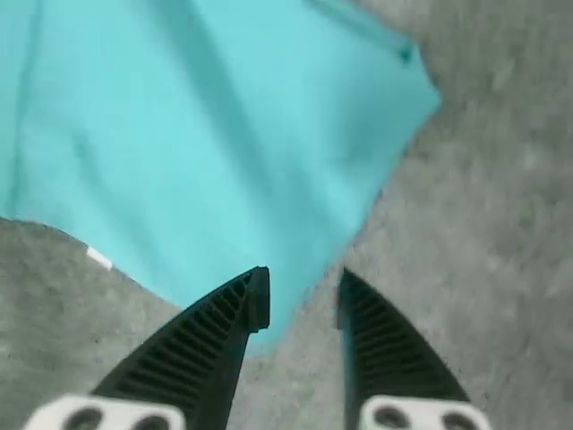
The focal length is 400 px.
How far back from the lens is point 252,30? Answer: Around 6 inches.
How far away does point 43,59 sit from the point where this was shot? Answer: Maybe 7 inches.
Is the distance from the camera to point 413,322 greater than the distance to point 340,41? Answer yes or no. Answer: yes
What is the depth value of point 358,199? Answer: Depth: 7 inches.
